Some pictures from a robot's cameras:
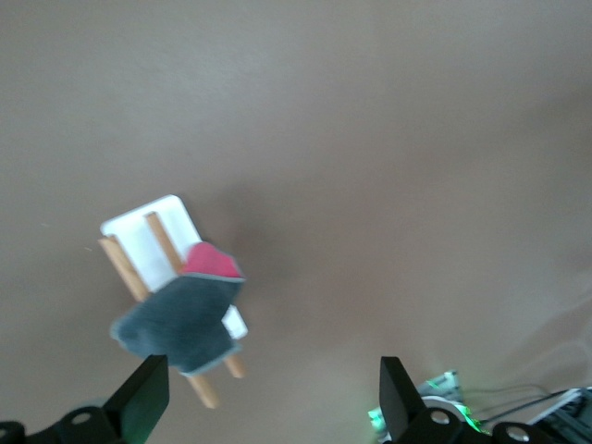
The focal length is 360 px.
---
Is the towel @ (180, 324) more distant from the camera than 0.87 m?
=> No
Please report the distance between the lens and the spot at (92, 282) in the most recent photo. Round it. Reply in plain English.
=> Roughly 0.48 m.
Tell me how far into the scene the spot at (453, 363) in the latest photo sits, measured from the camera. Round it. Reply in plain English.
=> Depth: 0.71 m.
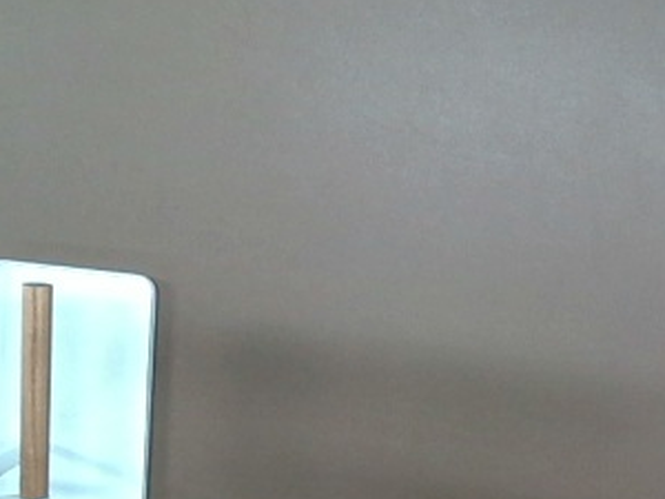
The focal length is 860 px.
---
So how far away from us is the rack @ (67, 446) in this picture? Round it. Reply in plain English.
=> Somewhere near 0.58 m.
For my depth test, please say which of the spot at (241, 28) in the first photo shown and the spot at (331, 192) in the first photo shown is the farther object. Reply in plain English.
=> That would be the spot at (331, 192) in the first photo shown.
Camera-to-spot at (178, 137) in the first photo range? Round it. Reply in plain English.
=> I'd say 0.47 m.
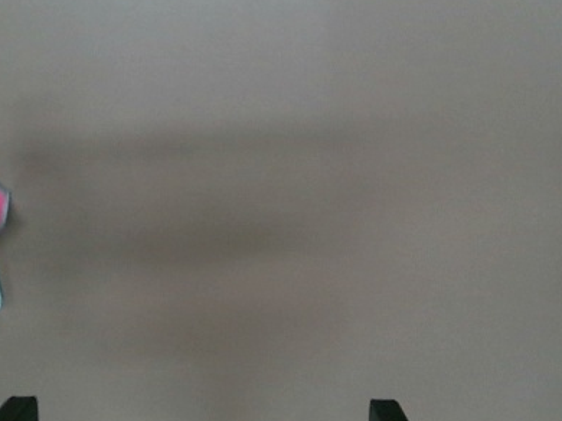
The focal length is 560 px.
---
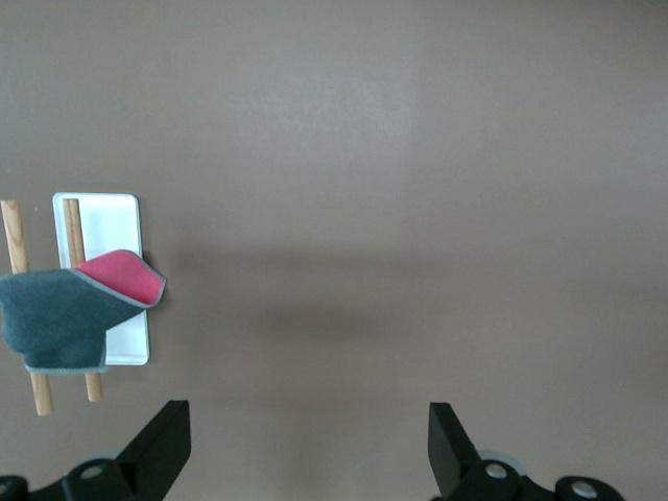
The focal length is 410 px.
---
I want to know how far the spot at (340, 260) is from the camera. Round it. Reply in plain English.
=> Roughly 0.56 m.
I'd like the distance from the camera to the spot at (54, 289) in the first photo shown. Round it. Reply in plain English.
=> 0.47 m from the camera.
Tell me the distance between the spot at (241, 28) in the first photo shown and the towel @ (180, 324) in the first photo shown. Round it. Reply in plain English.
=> About 0.38 m.
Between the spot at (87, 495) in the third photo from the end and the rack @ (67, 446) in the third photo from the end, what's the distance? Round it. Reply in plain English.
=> About 0.03 m apart.
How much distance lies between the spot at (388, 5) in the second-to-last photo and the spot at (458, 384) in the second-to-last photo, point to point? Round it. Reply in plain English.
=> It's about 0.44 m.
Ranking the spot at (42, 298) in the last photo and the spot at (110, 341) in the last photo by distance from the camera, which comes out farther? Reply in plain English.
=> The spot at (110, 341) in the last photo, I'd say.
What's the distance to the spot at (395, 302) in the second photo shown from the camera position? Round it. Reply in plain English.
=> About 0.54 m.
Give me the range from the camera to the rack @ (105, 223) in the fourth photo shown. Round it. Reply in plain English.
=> I'd estimate 0.53 m.
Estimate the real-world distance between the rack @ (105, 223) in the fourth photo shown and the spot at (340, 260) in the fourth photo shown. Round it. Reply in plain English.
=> Just about 0.32 m.
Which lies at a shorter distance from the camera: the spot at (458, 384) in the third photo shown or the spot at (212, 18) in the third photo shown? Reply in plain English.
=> The spot at (212, 18) in the third photo shown is closer.
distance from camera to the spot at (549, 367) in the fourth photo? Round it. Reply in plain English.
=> Maybe 0.60 m.
